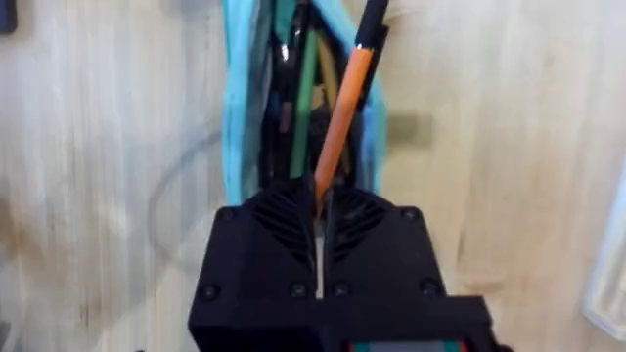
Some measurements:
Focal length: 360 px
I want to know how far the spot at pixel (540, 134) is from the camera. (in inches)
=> About 12.2 inches.
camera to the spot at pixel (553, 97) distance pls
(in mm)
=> About 307 millimetres.
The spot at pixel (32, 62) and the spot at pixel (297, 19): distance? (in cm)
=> About 22.2 centimetres.
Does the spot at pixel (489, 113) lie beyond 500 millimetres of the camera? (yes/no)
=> No.
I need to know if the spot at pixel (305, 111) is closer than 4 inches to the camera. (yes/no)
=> No.
